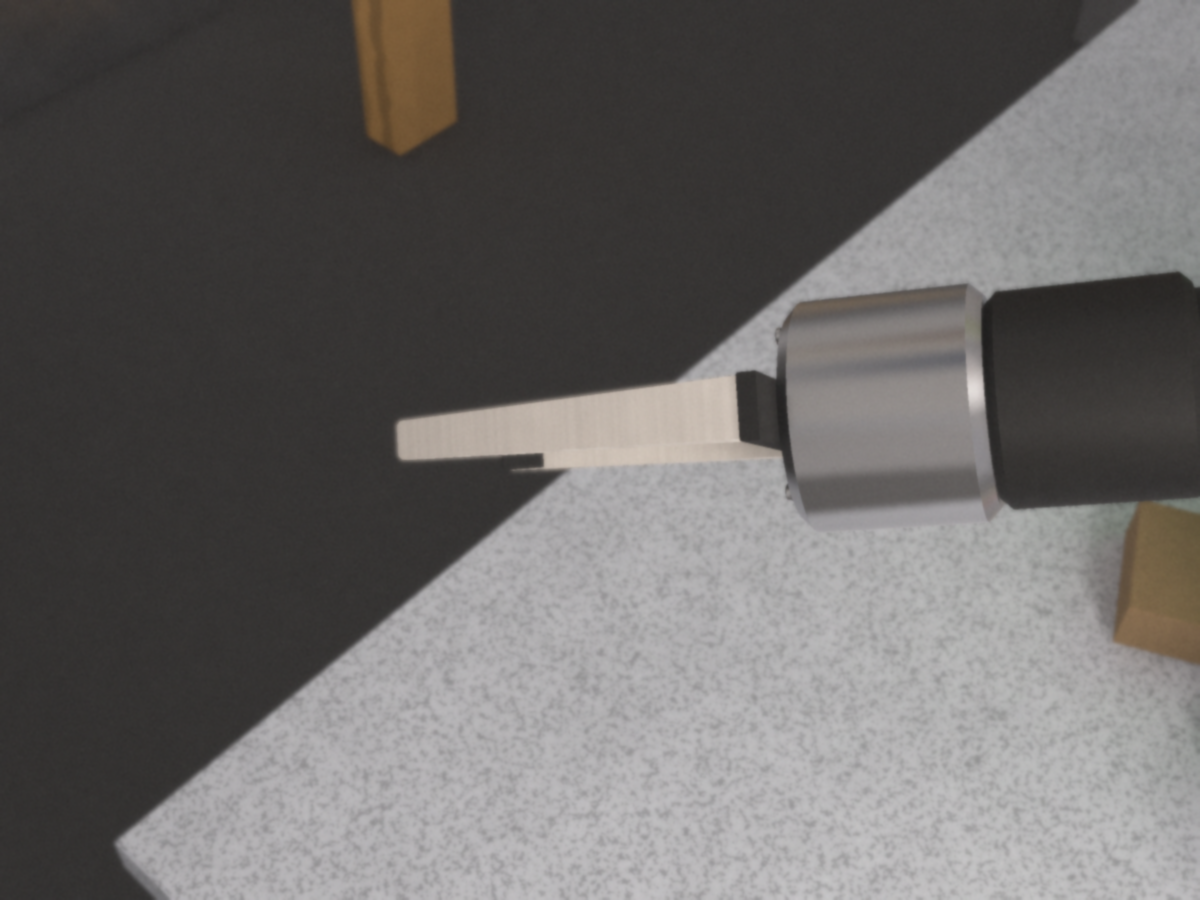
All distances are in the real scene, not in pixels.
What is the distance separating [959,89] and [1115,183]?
1380 mm

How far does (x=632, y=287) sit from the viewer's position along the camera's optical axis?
2085 millimetres

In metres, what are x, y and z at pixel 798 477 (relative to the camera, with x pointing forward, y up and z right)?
(0.408, -0.007, 0.053)

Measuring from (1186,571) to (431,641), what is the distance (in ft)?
1.340

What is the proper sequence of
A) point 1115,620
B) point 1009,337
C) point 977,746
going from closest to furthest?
point 1009,337 → point 977,746 → point 1115,620

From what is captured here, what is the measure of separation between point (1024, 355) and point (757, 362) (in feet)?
1.912

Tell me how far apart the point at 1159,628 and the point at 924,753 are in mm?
147

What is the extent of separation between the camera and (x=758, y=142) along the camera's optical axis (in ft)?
7.582

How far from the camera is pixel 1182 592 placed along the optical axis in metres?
0.814

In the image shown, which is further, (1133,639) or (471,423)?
(1133,639)

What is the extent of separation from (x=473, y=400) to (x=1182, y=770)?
126.5 centimetres

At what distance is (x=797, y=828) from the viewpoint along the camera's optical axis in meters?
0.752

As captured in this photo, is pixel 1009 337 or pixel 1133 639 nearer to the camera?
pixel 1009 337

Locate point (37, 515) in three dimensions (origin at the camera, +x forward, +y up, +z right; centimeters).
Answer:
(179.6, -7.7, -66.1)

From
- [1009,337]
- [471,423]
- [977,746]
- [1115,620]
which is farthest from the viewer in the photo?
[1115,620]

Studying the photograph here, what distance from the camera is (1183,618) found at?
0.802 metres

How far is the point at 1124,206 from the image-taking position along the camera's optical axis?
108.4cm

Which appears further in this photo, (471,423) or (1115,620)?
(1115,620)

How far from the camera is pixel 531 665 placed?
0.813m

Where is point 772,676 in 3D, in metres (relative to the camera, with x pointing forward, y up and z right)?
(0.811, -0.120, 0.092)

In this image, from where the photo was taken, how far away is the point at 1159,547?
32.85 inches

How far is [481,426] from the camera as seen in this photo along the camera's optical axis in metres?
0.422

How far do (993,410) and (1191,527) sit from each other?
1.672ft
